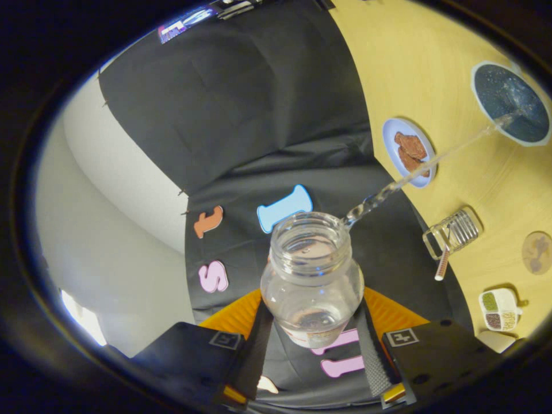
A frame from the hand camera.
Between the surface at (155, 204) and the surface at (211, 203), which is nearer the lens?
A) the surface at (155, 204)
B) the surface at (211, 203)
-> B) the surface at (211, 203)
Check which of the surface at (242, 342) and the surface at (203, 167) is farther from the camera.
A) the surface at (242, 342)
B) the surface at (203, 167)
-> B) the surface at (203, 167)
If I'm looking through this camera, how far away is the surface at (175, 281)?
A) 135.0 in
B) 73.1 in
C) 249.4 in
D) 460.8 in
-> B) 73.1 in
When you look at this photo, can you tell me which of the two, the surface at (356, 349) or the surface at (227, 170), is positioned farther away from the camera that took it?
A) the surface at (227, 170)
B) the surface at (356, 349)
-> A) the surface at (227, 170)
